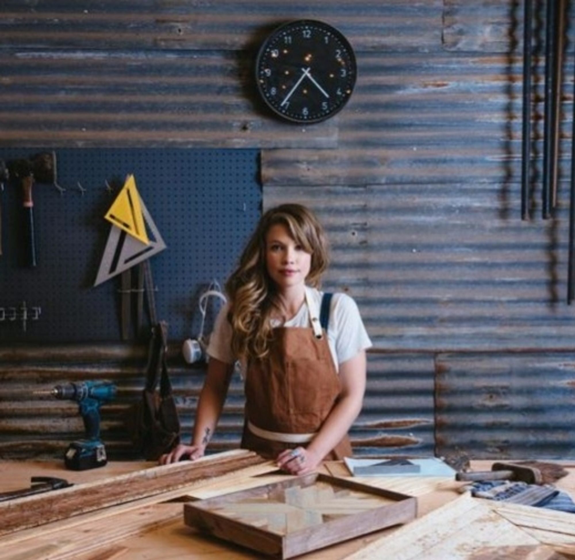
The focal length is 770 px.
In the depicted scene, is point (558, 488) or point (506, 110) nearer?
point (558, 488)

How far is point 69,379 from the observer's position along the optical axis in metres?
3.79

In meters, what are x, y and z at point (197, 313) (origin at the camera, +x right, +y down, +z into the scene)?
(-0.44, 0.17, 3.81)

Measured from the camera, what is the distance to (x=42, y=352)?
3775 millimetres

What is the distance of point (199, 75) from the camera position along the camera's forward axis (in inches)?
149

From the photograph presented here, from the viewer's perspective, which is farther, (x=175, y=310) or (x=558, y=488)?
(x=175, y=310)

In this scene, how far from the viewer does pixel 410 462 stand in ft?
7.23

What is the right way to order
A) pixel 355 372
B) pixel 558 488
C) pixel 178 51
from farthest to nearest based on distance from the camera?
pixel 178 51 > pixel 355 372 > pixel 558 488

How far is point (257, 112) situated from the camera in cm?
380

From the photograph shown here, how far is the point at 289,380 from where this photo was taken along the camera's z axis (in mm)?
2670

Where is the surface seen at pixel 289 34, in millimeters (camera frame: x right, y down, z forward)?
(8, -1194, 3740)

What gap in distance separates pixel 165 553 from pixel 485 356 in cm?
266

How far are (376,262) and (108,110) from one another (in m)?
1.52

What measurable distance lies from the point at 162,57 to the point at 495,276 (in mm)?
1986

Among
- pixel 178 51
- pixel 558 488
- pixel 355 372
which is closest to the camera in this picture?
pixel 558 488

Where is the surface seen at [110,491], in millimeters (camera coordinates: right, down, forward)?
(-441, 524, 1914)

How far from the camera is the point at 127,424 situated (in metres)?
3.77

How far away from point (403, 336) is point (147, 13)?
2032 millimetres

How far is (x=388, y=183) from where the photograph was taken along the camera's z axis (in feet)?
12.7

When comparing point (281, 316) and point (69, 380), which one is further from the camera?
point (69, 380)

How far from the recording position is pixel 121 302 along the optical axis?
12.4 feet

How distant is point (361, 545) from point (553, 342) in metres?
2.63

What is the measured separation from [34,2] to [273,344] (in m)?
2.21
